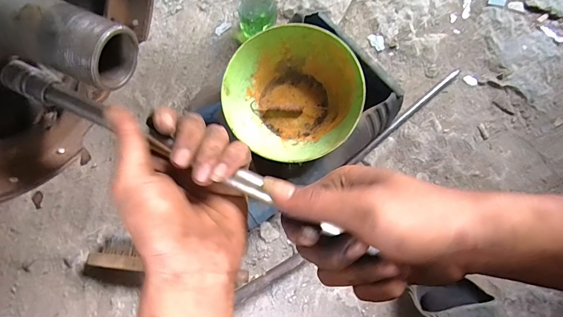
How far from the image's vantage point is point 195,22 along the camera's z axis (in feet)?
2.12

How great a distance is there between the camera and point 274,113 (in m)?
0.55

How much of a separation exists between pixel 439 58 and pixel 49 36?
2.049ft

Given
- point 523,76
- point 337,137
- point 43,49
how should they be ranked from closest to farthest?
point 43,49
point 337,137
point 523,76

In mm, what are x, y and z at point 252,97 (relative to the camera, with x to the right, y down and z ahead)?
(-45, -95, 542)

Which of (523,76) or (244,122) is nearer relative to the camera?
(244,122)

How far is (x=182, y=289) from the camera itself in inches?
8.19

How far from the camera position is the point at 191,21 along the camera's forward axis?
647mm

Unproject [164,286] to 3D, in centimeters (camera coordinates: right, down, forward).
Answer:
(-6.9, 7.6, 20.5)

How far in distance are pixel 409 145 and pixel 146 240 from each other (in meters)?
0.50

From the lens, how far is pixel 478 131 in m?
0.60

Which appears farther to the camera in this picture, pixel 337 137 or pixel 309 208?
pixel 337 137

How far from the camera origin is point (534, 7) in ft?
2.18

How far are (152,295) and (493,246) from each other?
200 mm

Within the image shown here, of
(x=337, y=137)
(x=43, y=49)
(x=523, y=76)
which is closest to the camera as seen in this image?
(x=43, y=49)

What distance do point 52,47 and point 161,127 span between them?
7.4 centimetres

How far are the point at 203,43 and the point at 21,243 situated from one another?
17.45 inches

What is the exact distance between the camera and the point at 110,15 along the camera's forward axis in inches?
11.86

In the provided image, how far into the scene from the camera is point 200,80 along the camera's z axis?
62.8 centimetres

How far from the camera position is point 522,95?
612 mm

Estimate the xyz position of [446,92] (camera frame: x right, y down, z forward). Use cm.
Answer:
(29.4, -11.8, 62.1)

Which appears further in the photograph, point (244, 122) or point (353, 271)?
point (244, 122)

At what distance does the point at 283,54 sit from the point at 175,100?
0.696ft
